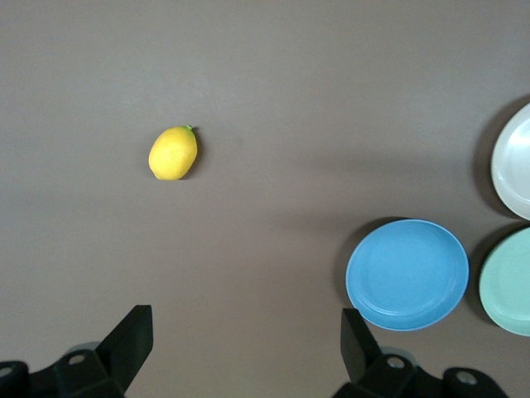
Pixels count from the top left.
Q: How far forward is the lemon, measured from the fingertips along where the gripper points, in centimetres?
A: Around 31.8 cm.
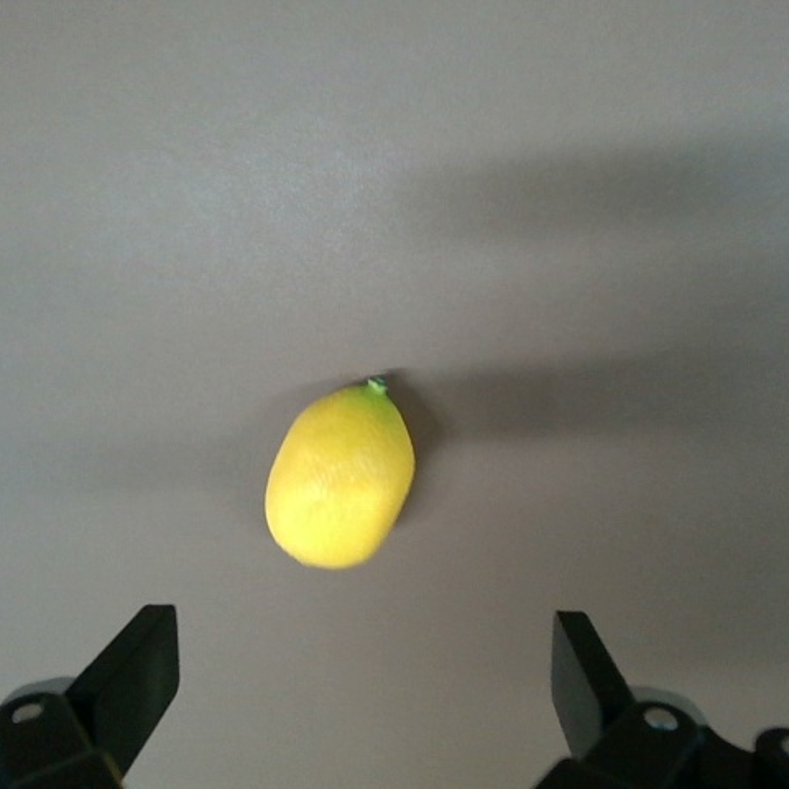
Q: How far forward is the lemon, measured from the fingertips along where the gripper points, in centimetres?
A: Around 11.5 cm.
